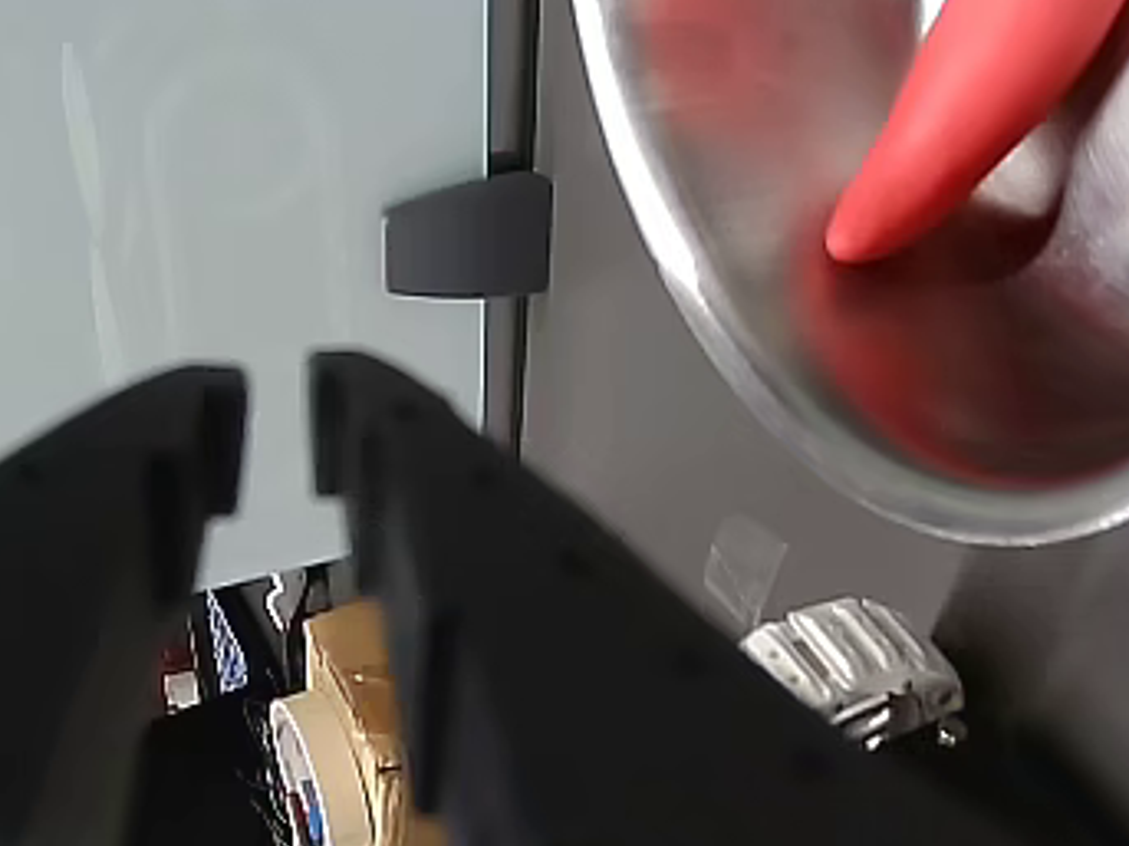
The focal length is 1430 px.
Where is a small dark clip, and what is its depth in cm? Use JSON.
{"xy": [465, 232], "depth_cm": 56.9}
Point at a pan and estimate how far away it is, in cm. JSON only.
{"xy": [679, 195], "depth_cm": 31.6}
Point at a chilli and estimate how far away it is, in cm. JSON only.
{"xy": [998, 14], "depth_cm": 26.6}
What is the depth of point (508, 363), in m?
0.625
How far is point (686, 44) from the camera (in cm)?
31.9
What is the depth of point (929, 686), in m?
0.373
